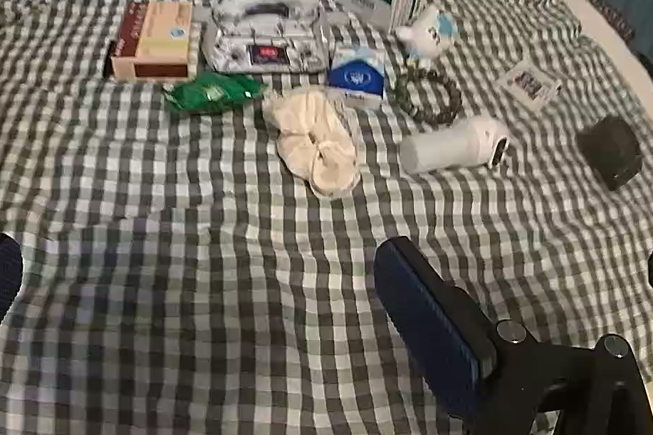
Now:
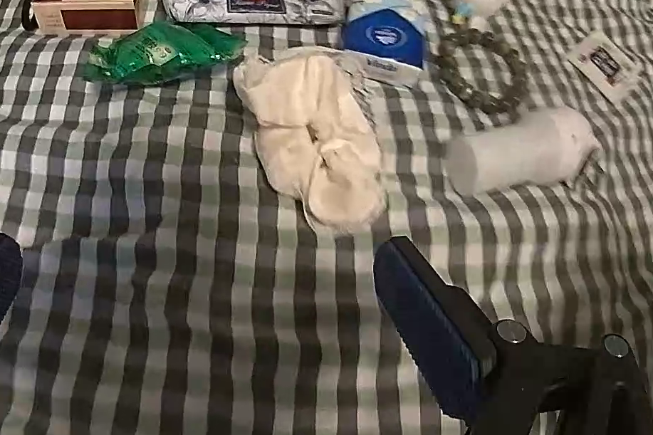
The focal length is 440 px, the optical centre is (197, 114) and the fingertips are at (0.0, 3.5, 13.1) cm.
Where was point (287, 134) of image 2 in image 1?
[298, 139]
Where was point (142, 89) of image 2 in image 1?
[199, 116]
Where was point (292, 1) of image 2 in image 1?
[293, 56]
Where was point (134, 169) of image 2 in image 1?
[203, 165]
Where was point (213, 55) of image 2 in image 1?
[246, 94]
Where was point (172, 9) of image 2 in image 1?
[214, 63]
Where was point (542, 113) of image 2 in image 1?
[468, 122]
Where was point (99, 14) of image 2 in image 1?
[161, 67]
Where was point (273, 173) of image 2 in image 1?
[291, 162]
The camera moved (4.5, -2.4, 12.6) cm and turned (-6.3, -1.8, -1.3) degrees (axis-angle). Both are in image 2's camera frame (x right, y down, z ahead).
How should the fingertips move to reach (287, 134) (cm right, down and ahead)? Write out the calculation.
Match in image 1: (298, 139)
Lens distortion: small
With the camera's turn undone = (298, 139) rotated by (6.3, 1.8, 1.3) degrees = (313, 93)
Parallax in y = 93 − 134 = -41 px
Pixels from centre = 93 − 114 = -21 px
Depth = (focal length × move down − pixels from centre × move ahead) ÷ parallax = (440 × (-2.4) − (-21) × 12.6) ÷ (-41) = (-1056 − (-264.6)) ÷ (-41) = -791.4 ÷ (-41) = 19.3 cm
Right of the camera = (x − centre x) × depth ÷ focal length = (287 − 197) × 19.3 ÷ 440 = 3.9 cm
Down from the camera = (y − centre y) × depth ÷ focal length = (134 − 114) × 19.3 ÷ 440 = 0.9 cm
Offset = (right, down, depth) − fingertips = (3.9, 0.9, 19.3) − (0.0, 3.5, 13.1) = (3.9, -2.6, 6.2) cm
Between the fingers? no
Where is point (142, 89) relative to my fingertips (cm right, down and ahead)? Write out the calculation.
Match in image 1: (199, 116)
Lens distortion: small
With the camera's turn undone = (199, 116) rotated by (6.3, 1.8, 1.3) degrees = (213, 68)
Parallax in x = 213 − 142 = 71 px
Pixels from centre = 213 − 197 = 16 px
Depth = (focal length × move right − pixels from centre × move ahead) ÷ parallax = (440 × 4.5 − 16 × 12.6) ÷ 71 = (1980 − 201.6) ÷ 71 = 1778.4 ÷ 71 = 25.0 cm
Right of the camera = (x − centre x) × depth ÷ focal length = (142 − 197) × 25.0 ÷ 440 = -3.1 cm
Down from the camera = (y − centre y) × depth ÷ focal length = (89 − 114) × 25.0 ÷ 440 = -1.4 cm
Offset = (right, down, depth) − fingertips = (-3.1, -1.4, 25.0) − (0.0, 3.5, 13.1) = (-3.1, -4.9, 11.9) cm
Between the fingers? no
